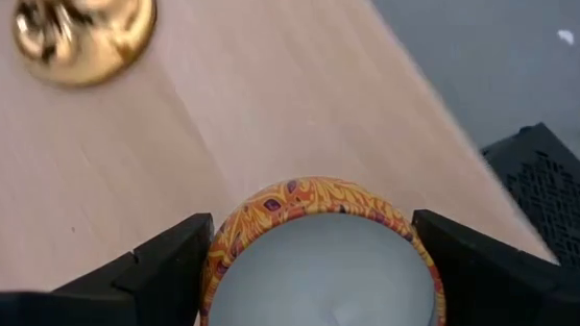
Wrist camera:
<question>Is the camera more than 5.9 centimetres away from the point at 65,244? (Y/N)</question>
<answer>Y.</answer>
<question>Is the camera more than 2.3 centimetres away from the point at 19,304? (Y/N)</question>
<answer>Y.</answer>
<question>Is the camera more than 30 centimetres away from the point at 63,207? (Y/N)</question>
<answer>N.</answer>
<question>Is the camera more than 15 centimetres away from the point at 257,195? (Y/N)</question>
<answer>N.</answer>
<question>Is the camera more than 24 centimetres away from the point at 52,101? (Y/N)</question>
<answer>N.</answer>
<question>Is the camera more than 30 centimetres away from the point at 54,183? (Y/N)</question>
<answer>N.</answer>
